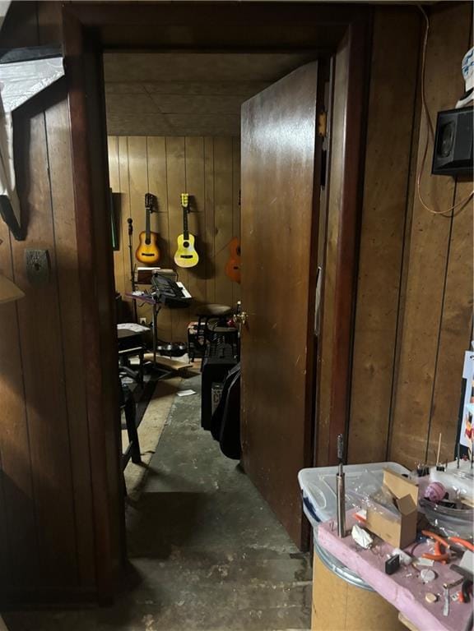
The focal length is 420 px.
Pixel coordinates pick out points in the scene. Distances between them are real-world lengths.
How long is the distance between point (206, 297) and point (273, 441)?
297 centimetres

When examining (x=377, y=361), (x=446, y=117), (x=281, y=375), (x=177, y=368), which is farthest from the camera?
(x=177, y=368)

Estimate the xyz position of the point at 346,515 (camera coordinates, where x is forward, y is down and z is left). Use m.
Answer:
(1.11, 0.54, -0.29)

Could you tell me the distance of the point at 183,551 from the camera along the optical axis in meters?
1.92

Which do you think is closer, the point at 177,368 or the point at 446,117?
the point at 446,117

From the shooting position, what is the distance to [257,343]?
86.0 inches

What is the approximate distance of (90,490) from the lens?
1569 millimetres

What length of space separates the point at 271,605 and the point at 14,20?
225 cm

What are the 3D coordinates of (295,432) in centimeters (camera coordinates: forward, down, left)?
(185, 52, -26)

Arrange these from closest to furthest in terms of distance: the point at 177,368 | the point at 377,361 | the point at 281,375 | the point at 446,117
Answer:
the point at 446,117
the point at 377,361
the point at 281,375
the point at 177,368

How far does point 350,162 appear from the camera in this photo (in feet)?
4.49

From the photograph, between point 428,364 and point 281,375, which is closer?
point 428,364

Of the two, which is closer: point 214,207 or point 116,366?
point 116,366

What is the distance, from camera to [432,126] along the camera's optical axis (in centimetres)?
129

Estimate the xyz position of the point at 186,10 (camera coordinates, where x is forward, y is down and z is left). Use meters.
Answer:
(1.27, -0.93, 0.15)

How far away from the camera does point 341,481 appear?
3.34ft

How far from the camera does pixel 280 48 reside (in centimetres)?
146

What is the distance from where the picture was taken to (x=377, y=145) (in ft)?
4.47

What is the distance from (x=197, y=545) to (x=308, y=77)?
6.81 feet

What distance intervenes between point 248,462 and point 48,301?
1.54 meters

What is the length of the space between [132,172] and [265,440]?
358 centimetres

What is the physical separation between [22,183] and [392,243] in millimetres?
1245

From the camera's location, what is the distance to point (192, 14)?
1.28 meters
